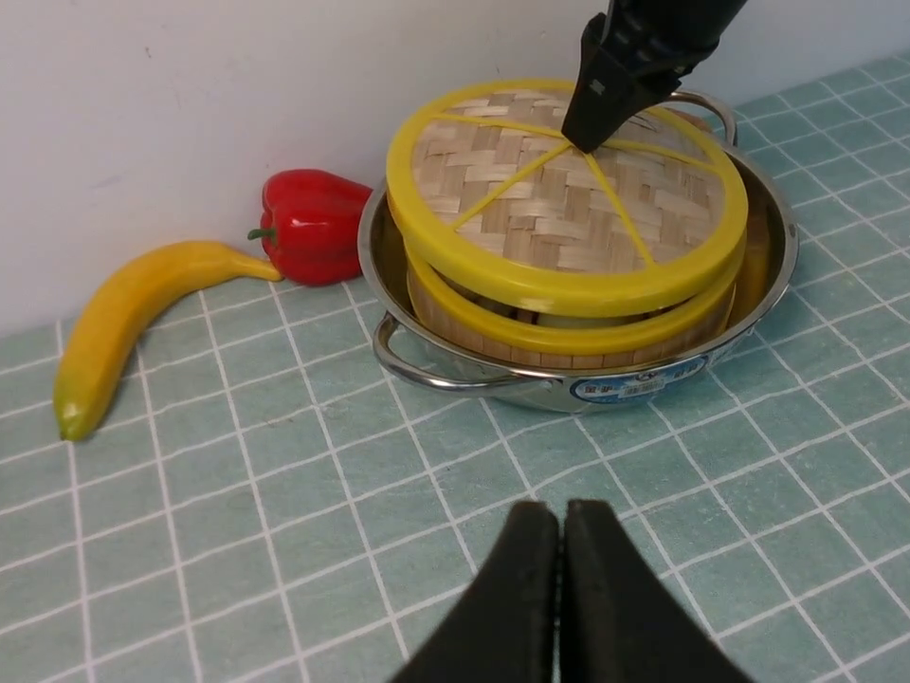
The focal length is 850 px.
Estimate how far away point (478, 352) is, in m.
0.487
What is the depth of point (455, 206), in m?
0.477
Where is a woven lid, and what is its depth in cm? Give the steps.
Position in the image: (594, 235)
Edges: (387, 176), (744, 221)
Apparent span = sqrt((744 - 387)**2 + (221 - 176)**2) = 360 px
Physical span ~ 20.7 cm
Distance = focal length * physical span / apparent span = 850 * 20.7 / 360 = 48.9 cm
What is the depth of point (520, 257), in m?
0.454
